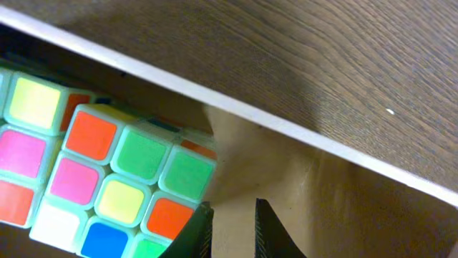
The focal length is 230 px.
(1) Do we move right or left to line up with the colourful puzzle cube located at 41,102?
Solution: left
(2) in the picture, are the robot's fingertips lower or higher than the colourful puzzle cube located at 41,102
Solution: lower
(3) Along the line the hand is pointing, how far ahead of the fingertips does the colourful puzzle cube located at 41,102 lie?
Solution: 1.1 in
